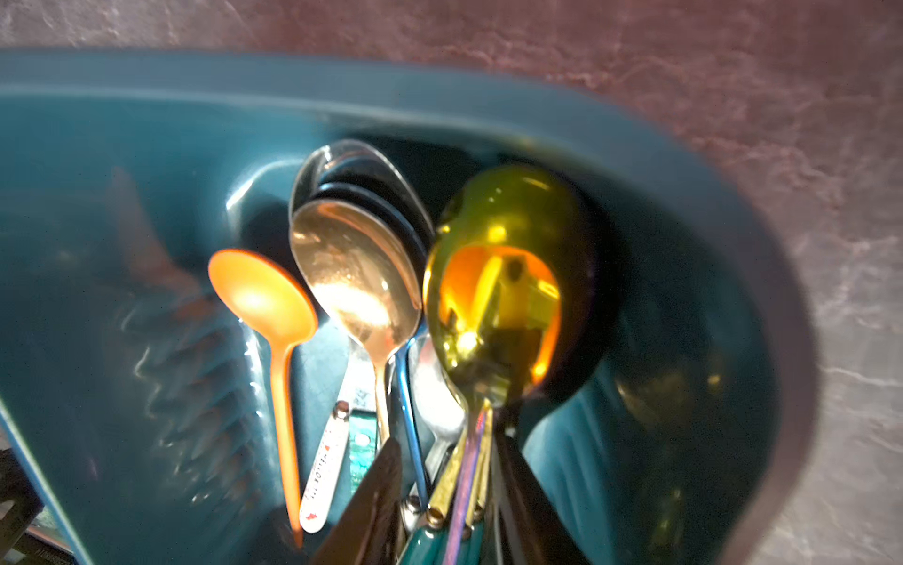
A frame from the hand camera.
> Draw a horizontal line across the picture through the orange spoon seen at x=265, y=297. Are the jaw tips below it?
yes
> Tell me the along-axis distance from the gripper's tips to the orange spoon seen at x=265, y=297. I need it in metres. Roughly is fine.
0.03
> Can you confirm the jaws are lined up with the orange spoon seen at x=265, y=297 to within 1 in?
no
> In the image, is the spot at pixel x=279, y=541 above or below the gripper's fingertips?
below
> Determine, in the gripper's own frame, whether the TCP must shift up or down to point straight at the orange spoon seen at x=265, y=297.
up
